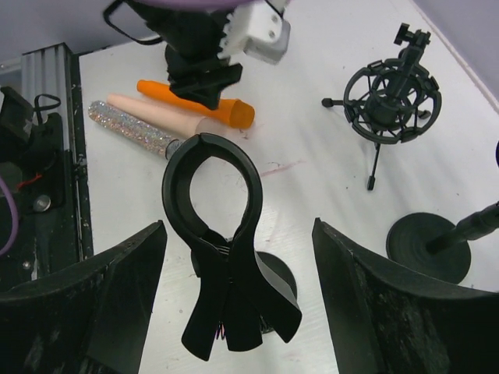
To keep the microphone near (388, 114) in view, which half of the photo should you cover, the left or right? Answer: left
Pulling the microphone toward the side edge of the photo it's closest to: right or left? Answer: right
